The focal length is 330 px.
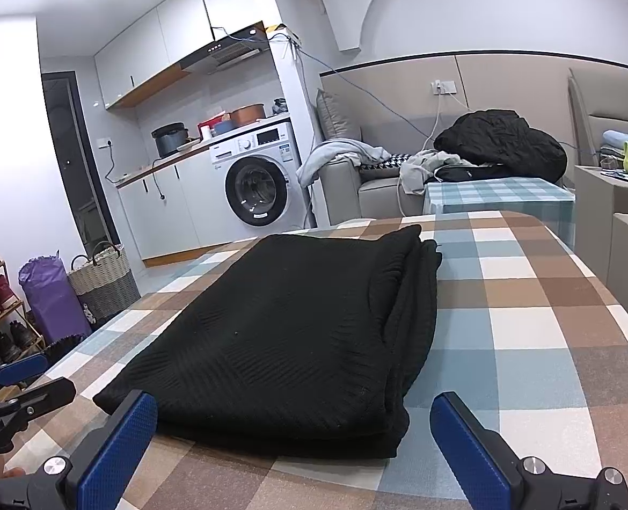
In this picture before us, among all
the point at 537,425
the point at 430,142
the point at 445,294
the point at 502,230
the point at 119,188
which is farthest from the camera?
the point at 119,188

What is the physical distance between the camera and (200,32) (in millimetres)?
1959

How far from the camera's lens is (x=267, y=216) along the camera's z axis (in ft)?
7.133

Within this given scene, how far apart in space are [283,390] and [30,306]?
5.220 ft

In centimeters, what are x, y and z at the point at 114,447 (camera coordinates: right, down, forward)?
(-5.6, 5.2, 6.8)

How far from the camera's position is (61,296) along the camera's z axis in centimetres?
122.2

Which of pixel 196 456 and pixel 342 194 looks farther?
pixel 342 194

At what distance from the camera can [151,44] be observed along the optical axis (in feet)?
6.739

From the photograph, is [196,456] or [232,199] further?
[232,199]

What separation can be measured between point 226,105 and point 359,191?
1602mm

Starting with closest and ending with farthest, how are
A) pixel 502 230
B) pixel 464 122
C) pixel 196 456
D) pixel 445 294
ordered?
pixel 196 456 → pixel 445 294 → pixel 502 230 → pixel 464 122

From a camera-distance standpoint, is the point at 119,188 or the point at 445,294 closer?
the point at 445,294

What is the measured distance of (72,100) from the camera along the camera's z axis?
2.032 metres

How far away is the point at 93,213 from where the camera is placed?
2417 millimetres

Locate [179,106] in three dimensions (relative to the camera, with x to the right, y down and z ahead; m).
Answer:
(-1.227, -1.449, 2.724)

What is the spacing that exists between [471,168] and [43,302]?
7.123ft

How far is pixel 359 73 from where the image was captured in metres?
2.288

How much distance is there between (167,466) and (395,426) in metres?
0.143

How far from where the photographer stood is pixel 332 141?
74.11 inches

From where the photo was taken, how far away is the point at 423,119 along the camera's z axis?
2.262 m

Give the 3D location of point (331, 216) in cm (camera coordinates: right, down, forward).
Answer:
(10.6, -22.5, 192.9)

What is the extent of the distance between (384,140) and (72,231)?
2178 millimetres

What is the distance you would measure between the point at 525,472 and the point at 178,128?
2785mm
